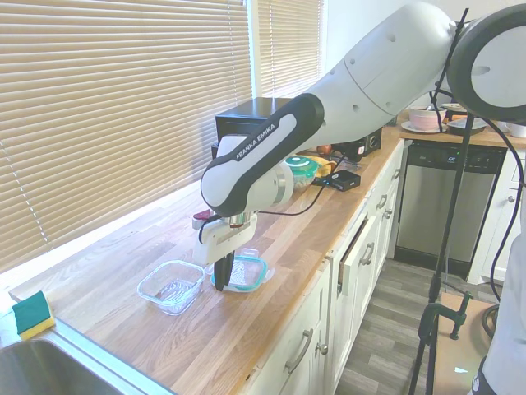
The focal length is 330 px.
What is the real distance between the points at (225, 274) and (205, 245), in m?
0.136
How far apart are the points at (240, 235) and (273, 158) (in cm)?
31.1
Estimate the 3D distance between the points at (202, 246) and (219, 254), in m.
0.055
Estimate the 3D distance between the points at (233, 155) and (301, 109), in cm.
13.1
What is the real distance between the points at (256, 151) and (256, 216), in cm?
30.6
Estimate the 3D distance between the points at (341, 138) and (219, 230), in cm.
30.8
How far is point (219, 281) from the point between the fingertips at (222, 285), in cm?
1.5
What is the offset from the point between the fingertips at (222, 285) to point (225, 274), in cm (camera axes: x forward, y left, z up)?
-2.1, -1.0, 3.0
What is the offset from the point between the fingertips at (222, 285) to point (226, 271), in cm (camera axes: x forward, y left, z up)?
-2.2, -1.2, 3.7
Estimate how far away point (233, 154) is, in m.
0.506
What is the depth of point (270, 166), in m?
0.475
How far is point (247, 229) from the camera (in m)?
0.758
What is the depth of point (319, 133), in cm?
43.9
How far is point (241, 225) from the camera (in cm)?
69.2
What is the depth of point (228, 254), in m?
0.717
